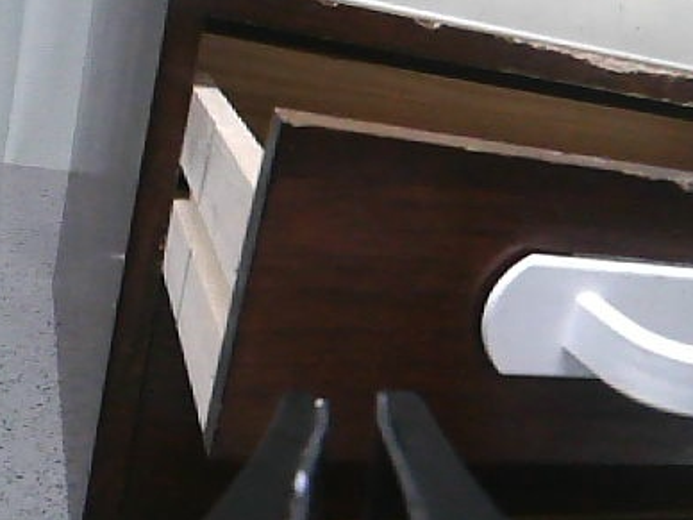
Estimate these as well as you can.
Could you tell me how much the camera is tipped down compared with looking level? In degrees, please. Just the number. 19
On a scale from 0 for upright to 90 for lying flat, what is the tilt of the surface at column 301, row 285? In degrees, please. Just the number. 1
